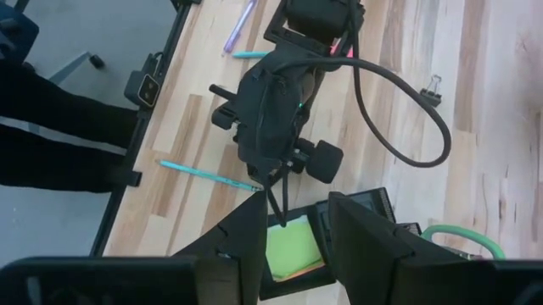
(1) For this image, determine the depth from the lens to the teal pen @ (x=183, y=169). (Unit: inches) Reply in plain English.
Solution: Looks like 17.7 inches.
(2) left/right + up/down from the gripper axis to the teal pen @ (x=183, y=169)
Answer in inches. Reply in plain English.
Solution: The gripper should go 6.1 inches to the left and 4.9 inches down.
